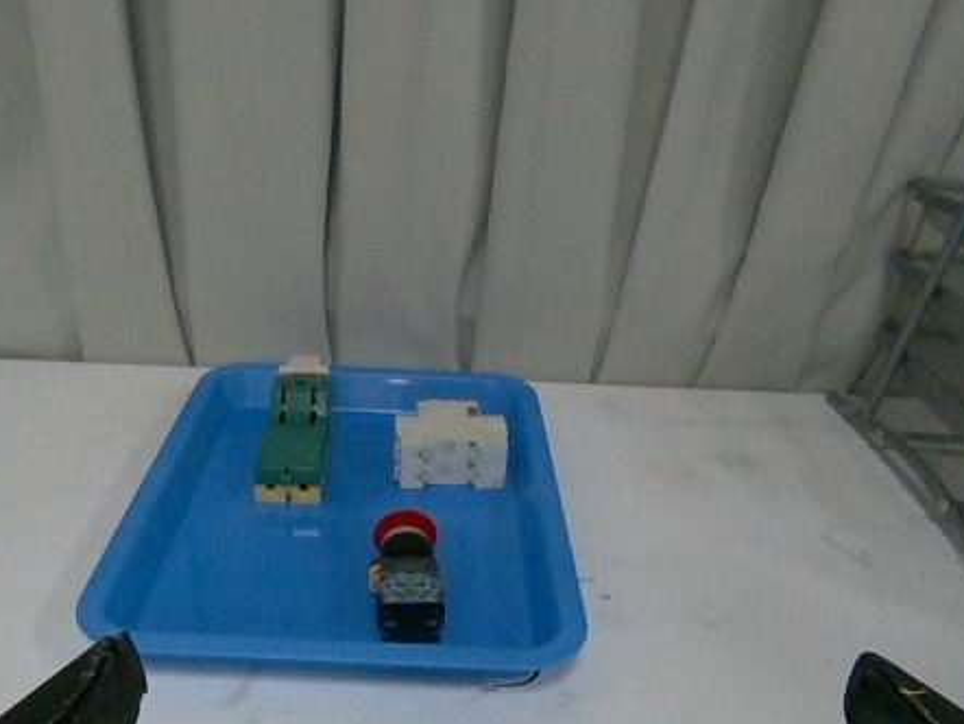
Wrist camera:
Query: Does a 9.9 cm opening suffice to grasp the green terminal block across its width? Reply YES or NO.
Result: YES
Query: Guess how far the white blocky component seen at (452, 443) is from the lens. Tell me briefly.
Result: 59.2 cm, roughly.
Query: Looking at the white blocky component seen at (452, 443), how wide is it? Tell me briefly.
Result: The white blocky component seen at (452, 443): about 7.5 cm.
